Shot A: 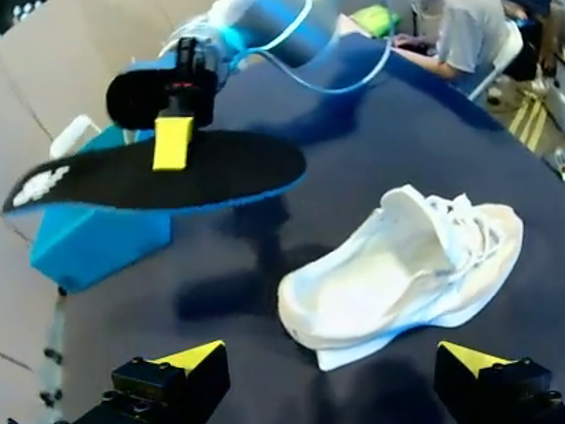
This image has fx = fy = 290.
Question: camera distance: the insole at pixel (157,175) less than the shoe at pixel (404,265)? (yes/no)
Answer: Yes

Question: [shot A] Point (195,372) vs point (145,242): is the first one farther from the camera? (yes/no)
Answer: No

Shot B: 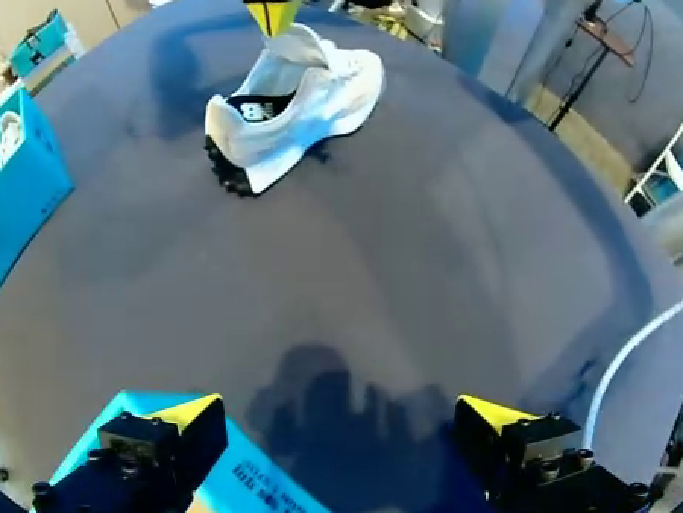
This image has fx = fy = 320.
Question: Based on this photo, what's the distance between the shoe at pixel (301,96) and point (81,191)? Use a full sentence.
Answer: Measured in 3D, the distance from the shoe at pixel (301,96) to point (81,191) is 38.1 cm.

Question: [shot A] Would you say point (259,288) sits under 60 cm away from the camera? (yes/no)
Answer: Yes

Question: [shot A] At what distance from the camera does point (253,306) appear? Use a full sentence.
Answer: Point (253,306) appears at a camera distance of 35.9 cm.

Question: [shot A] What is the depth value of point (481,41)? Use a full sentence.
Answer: From the lens, point (481,41) is about 69.0 cm away.

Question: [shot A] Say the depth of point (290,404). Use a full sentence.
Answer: Looking through the camera, point (290,404) is about 26.7 cm away.

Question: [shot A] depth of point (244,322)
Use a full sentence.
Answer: Relative to the camera, point (244,322) sits at a depth of 34.8 cm.

